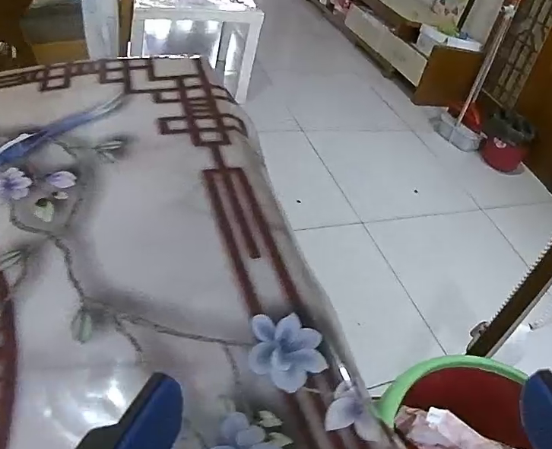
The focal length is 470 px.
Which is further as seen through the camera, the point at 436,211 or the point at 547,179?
the point at 547,179

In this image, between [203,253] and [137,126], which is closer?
[203,253]

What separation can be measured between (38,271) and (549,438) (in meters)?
0.359

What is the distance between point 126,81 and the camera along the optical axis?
0.570 meters

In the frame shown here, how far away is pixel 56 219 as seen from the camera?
38.3 centimetres

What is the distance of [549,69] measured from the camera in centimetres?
192.9

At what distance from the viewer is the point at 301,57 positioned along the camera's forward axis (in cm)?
264.3

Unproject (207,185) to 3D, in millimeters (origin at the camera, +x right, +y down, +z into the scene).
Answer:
(-67, -38, 447)

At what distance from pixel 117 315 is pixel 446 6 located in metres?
2.892

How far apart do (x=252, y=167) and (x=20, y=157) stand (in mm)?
251

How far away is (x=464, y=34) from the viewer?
2.415 meters

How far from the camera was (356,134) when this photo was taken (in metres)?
2.075

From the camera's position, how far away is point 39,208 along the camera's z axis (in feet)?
1.271

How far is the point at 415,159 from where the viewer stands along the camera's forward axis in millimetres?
2000

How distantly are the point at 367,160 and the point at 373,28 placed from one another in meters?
1.253

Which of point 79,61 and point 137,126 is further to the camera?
point 79,61

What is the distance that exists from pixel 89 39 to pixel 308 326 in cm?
52.3

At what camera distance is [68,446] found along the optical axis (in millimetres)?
247

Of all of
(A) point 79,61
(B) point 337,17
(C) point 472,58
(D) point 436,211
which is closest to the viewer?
(A) point 79,61

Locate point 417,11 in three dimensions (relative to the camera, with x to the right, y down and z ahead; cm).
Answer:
(82.3, -132.9, 259.3)

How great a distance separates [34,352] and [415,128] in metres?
2.201

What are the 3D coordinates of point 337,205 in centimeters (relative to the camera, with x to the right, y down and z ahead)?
(21.8, -7.0, 166.6)

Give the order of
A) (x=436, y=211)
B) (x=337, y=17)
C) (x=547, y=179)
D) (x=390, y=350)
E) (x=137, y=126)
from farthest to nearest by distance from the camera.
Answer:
(x=337, y=17) > (x=547, y=179) > (x=436, y=211) > (x=390, y=350) > (x=137, y=126)
